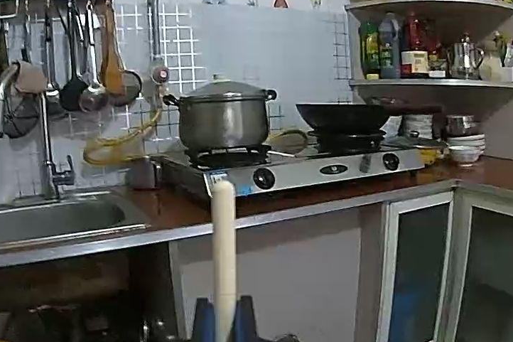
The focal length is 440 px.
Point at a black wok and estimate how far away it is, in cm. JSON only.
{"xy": [324, 118], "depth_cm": 129.0}
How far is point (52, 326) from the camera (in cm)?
120.7
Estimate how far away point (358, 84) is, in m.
1.69
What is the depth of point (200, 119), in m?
1.12
